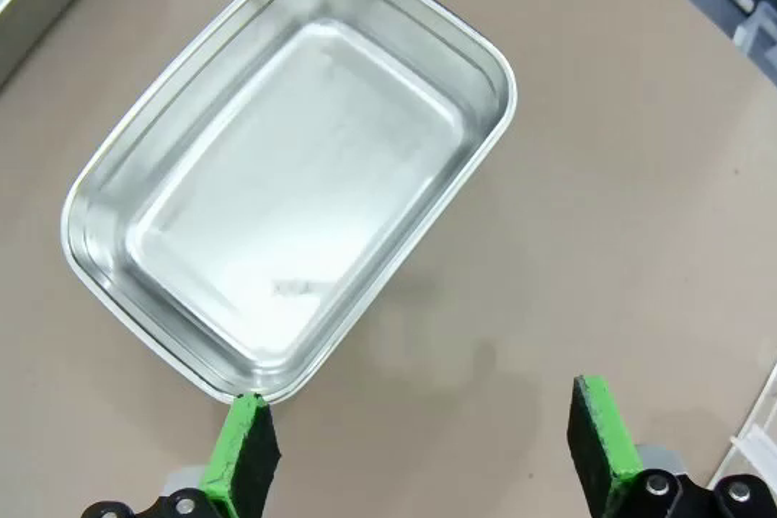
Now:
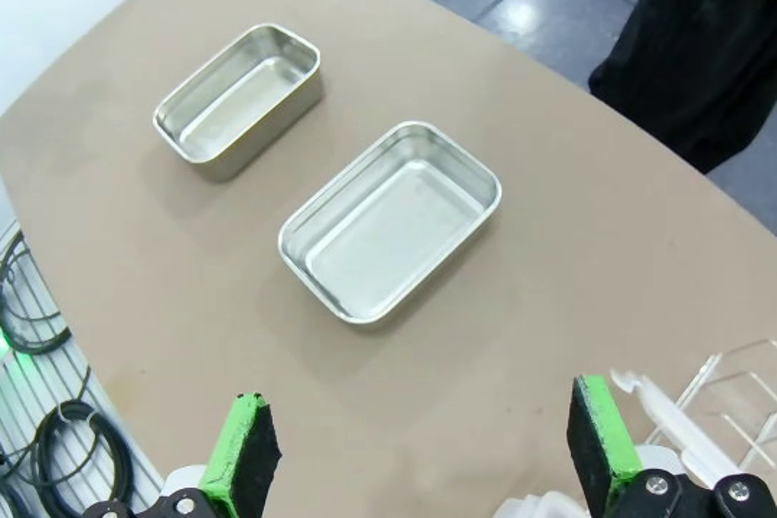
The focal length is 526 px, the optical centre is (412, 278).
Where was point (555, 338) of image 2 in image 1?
[595, 344]
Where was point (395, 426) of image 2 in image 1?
out of view
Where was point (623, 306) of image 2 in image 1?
[687, 278]
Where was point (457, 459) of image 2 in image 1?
out of view
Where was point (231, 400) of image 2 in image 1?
[64, 509]
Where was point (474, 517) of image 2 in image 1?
out of view
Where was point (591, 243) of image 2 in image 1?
[637, 171]
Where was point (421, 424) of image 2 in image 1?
out of view
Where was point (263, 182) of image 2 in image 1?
[44, 94]
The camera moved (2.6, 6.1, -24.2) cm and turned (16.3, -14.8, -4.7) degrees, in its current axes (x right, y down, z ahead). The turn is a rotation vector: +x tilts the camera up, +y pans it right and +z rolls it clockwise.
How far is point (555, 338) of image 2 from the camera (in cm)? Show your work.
In image 1: (595, 344)
Lens distortion: too large to triangulate
Depth by eye ~ 45.3 cm
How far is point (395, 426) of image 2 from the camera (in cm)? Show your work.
In image 1: out of view, so can't triangulate
Depth by eye ~ 44.0 cm
